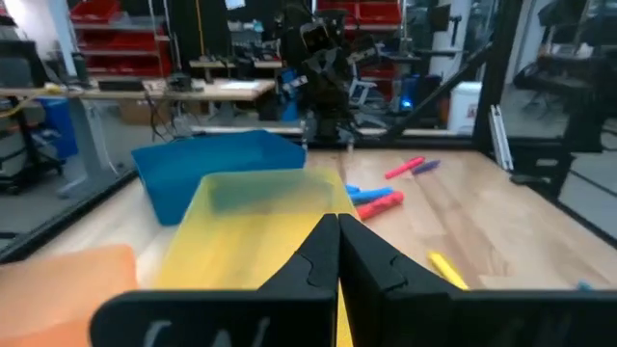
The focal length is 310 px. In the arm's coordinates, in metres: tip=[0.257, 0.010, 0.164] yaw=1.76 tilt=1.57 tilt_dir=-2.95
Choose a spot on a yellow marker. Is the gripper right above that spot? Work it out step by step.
Yellow marker: at (442, 263)
Going straight down, the gripper lands: below the image
Gap right in the image ≈ 0.138 m
Gap up in the image ≈ 0.200 m
Image right, in the arm's axes = (cos(yaw), sin(yaw)) = (cos(1.76), sin(1.76)) = (-0.188, 0.982)
Image up, in the arm's axes = (-sin(yaw), cos(yaw)) = (-0.982, -0.188)
Move = gap right * image right + gap up * image up = 0.138 * (-0.188, 0.982) + 0.200 * (-0.982, -0.188) = (-0.222, 0.098) m
Target = tip + move = (0.257, 0.010) + (-0.222, 0.098) = (0.035, 0.108) m
Distance to move = sqrt((-0.222)^2 + 0.098^2) = 0.243 m
Lined up (within 0.02 m)? 0.243 >= 0.02, so no
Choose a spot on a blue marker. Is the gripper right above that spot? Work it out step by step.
Blue marker: at (364, 197)
Going straight down, the gripper lands: below the image
Gap right in the image ≈ 0.075 m
Gap up in the image ≈ 0.357 m
Image right, in the arm's axes = (cos(yaw), sin(yaw)) = (cos(1.76), sin(1.76)) = (-0.188, 0.982)
Image up, in the arm's axes = (-sin(yaw), cos(yaw)) = (-0.982, -0.188)
Move = gap right * image right + gap up * image up = 0.075 * (-0.188, 0.982) + 0.357 * (-0.982, -0.188) = (-0.365, 0.007) m
Target = tip + move = (0.257, 0.010) + (-0.365, 0.007) = (-0.108, 0.017) m
Distance to move = sqrt((-0.365)^2 + 0.007^2) = 0.365 m
Lined up (within 0.02 m)? 0.365 >= 0.02, so no
